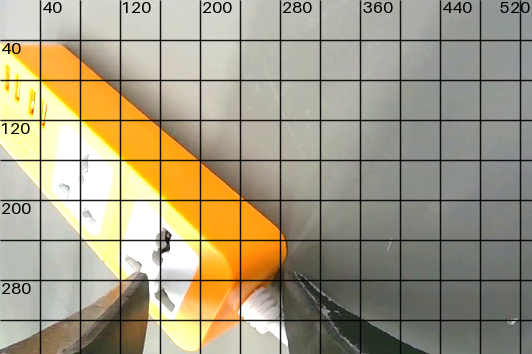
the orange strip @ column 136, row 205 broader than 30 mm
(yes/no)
Yes.
